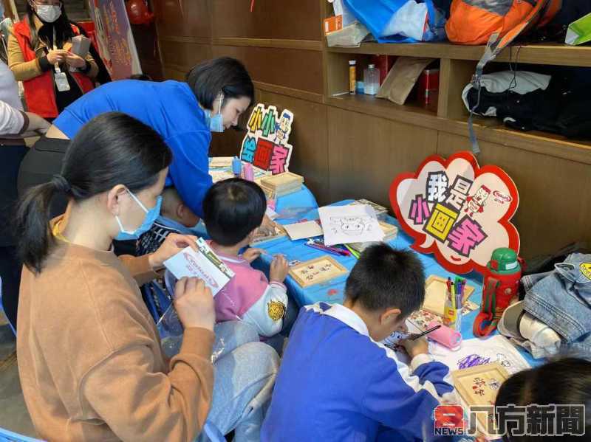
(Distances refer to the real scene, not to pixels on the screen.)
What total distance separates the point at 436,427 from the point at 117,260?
825mm

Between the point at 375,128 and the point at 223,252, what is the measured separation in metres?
0.98

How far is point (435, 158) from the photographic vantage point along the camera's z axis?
1.81m

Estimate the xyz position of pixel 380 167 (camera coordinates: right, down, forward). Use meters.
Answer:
(0.42, -0.26, 2.19)

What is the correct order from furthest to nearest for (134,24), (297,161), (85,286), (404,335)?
(134,24) → (297,161) → (404,335) → (85,286)

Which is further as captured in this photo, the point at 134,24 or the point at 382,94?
the point at 134,24

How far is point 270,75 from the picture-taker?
283cm

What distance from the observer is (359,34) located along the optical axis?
1987 mm

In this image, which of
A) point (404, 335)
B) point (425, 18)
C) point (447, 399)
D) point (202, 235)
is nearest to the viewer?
point (447, 399)

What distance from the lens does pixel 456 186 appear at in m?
1.73

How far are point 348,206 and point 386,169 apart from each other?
0.86ft

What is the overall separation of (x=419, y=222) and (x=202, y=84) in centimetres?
108

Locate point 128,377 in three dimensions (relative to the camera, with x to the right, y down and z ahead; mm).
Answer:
(-310, 292, 820)

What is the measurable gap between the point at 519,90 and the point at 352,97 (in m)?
0.88

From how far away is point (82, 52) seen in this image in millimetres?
2840

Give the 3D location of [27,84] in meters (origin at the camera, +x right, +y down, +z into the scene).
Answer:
(-1.77, -0.90, 2.91)

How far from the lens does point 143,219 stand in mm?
1077

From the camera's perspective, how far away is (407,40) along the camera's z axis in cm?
180

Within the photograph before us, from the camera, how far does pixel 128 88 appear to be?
1.74 metres

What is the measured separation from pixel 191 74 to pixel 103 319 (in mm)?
1277

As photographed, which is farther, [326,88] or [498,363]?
[326,88]

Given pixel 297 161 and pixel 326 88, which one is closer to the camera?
pixel 326 88

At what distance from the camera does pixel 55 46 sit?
2840mm
